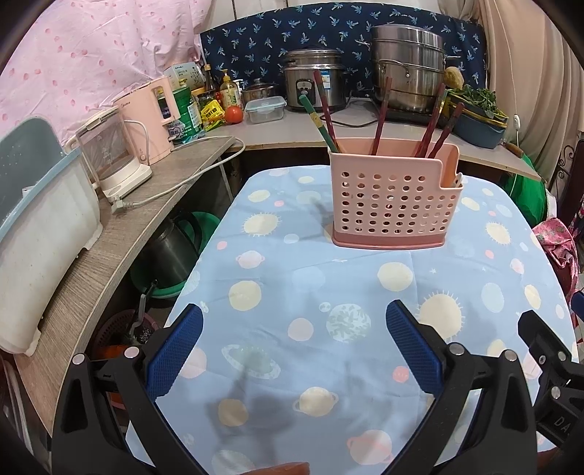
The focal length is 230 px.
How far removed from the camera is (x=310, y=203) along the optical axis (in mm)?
417

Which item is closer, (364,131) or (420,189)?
(420,189)

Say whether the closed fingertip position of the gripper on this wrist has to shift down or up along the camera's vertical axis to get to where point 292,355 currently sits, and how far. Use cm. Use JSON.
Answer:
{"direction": "down", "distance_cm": 9.6}

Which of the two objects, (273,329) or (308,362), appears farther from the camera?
(273,329)

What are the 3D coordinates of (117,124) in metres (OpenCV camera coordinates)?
(-0.465, -0.299, 0.402)

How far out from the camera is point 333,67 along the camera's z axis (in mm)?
640

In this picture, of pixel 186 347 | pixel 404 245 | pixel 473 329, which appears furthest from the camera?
pixel 404 245

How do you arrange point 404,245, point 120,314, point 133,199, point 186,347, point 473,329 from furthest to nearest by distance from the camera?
point 120,314 → point 133,199 → point 404,245 → point 473,329 → point 186,347

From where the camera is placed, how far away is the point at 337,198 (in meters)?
0.281

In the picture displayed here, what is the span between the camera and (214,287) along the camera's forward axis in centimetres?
30.3

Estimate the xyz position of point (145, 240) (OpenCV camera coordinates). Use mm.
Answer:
(-246, 6, 318)

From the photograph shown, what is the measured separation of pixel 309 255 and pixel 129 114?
23.74 inches

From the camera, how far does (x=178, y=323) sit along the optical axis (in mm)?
85

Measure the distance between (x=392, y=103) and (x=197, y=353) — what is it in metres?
0.863

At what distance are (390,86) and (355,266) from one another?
0.254 m

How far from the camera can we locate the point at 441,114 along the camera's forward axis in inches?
23.47

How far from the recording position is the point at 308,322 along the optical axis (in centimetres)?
25.2

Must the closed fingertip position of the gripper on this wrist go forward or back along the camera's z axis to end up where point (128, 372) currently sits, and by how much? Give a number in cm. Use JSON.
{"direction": "back", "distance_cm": 8.1}

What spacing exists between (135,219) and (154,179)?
163mm

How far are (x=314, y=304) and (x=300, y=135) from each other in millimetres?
494

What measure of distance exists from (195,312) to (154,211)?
0.338 metres

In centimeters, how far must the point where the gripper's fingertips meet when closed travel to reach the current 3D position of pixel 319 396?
14.2

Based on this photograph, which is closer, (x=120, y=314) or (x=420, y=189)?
(x=420, y=189)

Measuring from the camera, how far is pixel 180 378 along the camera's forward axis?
0.207 meters

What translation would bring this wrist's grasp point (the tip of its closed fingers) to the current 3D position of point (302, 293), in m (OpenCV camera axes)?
(0.012, 0.038, 0.150)

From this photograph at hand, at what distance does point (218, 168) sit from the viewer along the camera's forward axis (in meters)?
0.633

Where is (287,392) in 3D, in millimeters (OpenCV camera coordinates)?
(-5, 161, 194)
